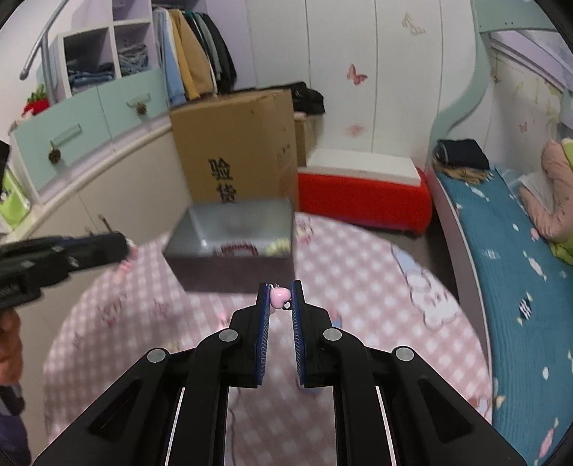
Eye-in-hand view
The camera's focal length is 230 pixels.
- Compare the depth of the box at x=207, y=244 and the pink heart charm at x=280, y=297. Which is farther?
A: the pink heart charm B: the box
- B: the box
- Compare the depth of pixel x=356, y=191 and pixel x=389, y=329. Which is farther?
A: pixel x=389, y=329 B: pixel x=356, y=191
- B: pixel x=356, y=191
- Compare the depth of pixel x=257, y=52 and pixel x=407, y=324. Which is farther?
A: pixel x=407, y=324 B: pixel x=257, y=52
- B: pixel x=257, y=52
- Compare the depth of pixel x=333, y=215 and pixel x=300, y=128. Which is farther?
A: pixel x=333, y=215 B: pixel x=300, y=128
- A: pixel x=333, y=215
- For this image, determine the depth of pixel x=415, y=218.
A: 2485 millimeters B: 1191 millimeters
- B: 1191 millimeters
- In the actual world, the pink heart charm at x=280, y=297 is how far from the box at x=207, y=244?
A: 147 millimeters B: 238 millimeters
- B: 238 millimeters
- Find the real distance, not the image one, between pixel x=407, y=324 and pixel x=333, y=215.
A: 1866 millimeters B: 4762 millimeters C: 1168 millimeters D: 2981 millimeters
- C: 1168 millimeters
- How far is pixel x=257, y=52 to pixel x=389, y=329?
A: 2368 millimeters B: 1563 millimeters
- B: 1563 millimeters
